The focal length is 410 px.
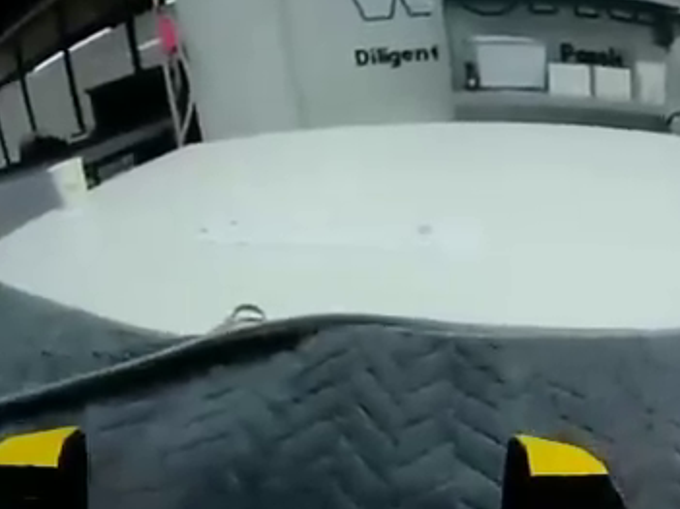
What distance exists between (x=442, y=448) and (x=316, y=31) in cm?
260.1

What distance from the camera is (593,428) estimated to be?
147 mm

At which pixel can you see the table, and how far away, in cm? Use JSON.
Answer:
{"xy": [570, 217], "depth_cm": 36.5}

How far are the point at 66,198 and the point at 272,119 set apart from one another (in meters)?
2.06

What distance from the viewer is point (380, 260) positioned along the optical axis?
33.0cm

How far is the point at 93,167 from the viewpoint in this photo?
6.511 ft

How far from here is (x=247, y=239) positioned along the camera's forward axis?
1.321ft

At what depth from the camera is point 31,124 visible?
11.488 ft

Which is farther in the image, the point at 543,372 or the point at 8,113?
the point at 8,113

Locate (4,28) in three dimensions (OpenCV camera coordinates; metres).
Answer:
(-3.645, -2.619, 2.903)

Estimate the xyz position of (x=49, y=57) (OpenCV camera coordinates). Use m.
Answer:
(-2.943, -2.105, 3.103)

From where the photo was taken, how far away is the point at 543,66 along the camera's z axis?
1.76 m

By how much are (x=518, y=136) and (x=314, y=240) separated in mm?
538

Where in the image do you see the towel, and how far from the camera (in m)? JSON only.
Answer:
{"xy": [378, 449], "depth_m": 0.154}

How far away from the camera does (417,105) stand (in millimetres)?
2394

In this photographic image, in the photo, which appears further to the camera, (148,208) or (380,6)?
(380,6)

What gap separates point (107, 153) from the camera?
2.08 m

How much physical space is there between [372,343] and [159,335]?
0.15 metres

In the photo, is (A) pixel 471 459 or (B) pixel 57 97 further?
(B) pixel 57 97
